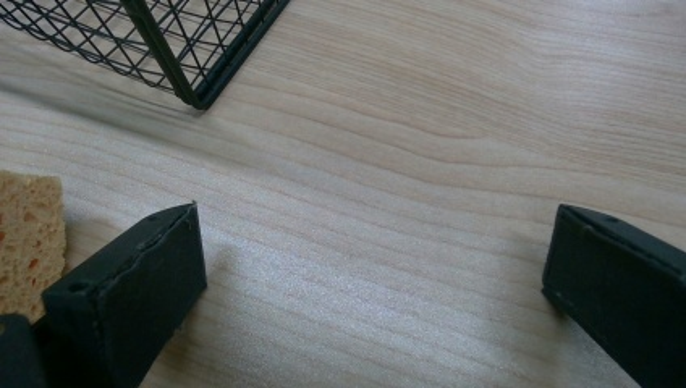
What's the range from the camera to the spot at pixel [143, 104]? Close to 0.124 meters.
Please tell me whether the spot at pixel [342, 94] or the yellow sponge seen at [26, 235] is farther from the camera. the spot at pixel [342, 94]
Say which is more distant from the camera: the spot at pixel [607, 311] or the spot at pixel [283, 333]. The spot at pixel [283, 333] is deeper.
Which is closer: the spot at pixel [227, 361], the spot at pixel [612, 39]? the spot at pixel [227, 361]
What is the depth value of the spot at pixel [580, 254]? 0.073 meters from the camera.
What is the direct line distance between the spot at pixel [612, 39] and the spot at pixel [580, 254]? 0.112 meters
